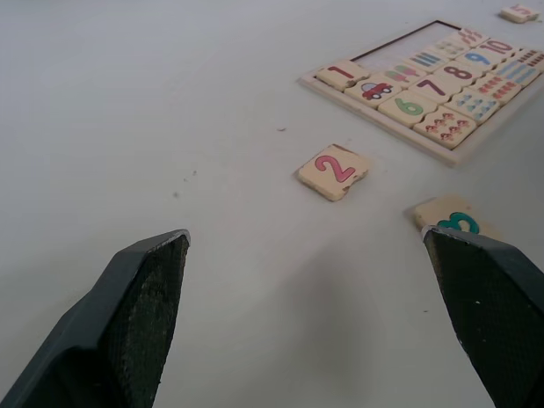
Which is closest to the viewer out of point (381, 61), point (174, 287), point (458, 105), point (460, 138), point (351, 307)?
point (174, 287)

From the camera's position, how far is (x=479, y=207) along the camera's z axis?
0.176m

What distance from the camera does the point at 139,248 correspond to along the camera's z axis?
0.254 feet

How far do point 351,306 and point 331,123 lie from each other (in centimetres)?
12.5

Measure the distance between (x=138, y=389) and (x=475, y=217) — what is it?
0.538ft

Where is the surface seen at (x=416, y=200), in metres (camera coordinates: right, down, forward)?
(0.075, -0.002, 0.178)

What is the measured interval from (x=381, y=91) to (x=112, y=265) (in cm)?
22.0

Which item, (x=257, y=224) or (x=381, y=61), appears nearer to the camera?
(x=257, y=224)

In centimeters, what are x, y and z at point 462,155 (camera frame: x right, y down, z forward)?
(11.3, -2.9, 20.2)

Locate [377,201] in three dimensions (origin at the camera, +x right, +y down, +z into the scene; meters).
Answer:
(0.054, -0.001, 0.176)

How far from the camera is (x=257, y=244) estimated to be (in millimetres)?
155

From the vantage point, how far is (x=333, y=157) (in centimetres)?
19.2

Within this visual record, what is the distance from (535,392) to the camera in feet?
0.200

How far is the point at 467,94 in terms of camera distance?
242 mm

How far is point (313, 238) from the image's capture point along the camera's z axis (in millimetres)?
159

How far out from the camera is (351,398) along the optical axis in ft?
0.366

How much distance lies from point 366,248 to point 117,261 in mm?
113

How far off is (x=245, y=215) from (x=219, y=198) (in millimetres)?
17

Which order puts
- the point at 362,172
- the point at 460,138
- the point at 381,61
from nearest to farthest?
the point at 362,172 → the point at 460,138 → the point at 381,61

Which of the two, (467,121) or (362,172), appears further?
(467,121)

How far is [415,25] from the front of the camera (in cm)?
33.2

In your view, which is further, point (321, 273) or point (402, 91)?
point (402, 91)

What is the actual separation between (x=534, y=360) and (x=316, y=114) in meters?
0.188
